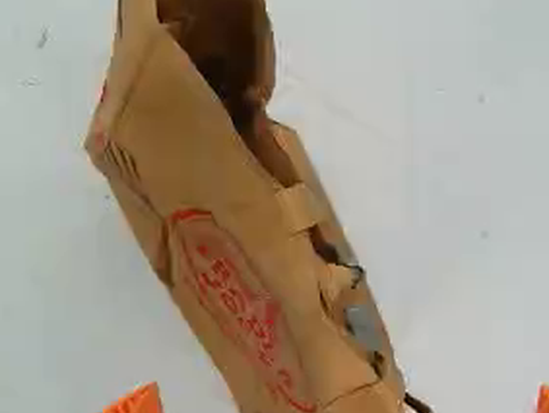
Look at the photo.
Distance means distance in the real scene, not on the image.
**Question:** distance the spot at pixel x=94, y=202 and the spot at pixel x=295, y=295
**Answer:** About 35.9cm, straight-line.

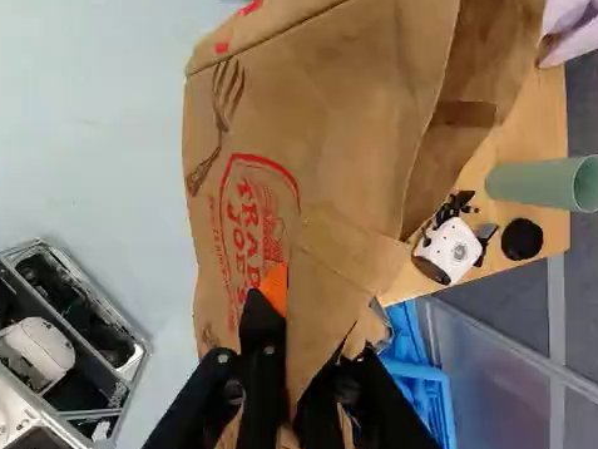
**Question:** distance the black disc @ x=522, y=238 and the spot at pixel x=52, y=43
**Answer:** About 146.2cm, straight-line.

